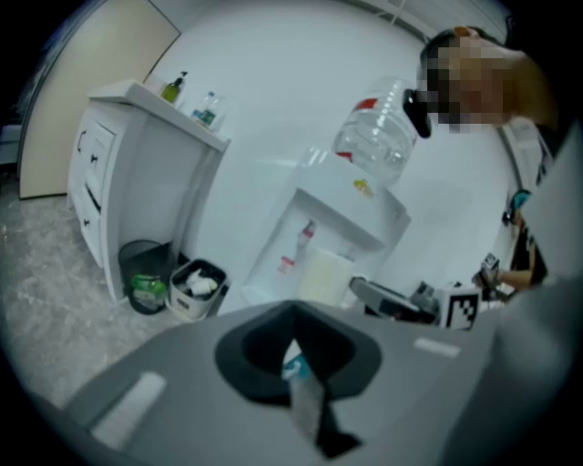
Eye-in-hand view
Question: Give me the depth of pixel <192, 144>. Measure in mm. Format: JSON
Answer: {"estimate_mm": 427}

Question: What's the camera depth reading for pixel <253, 263> in mm? Format: JSON
Answer: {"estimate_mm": 316}

Question: How far do you reckon pixel <307, 112> is from pixel <218, 179> in mm? Format: JSON
Answer: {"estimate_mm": 538}

Question: What depth does the camera see pixel <218, 179> at in mm? Format: JSON
Answer: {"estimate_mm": 603}

Question: What distance separates pixel <192, 144> from pixel <249, 137> in mm? Format: JSON
Answer: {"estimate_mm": 255}

Question: hey which is further back, pixel <249, 137> or pixel <209, 241>
Format: JSON
Answer: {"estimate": "pixel <209, 241>"}

Question: Could you tell me how far apart pixel <209, 241> and pixel <253, 263> really are in mm? Format: JSON
Answer: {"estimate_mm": 501}

Question: Can you tell how far pixel <264, 120> is from the camera in mm? Format: JSON
Answer: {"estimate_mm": 537}

